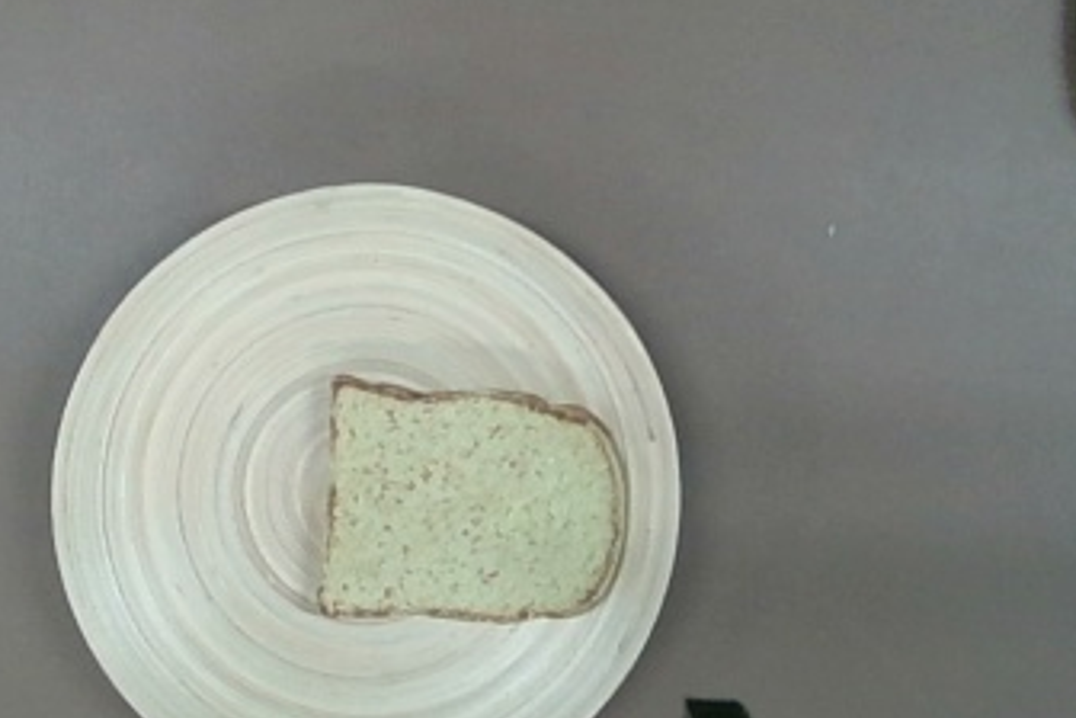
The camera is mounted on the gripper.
More than 0.06 m wide: is that true of the toast? (yes/no)

yes

Work out how far the plate is from the camera's viewpoint. [meters]

approx. 0.617 m

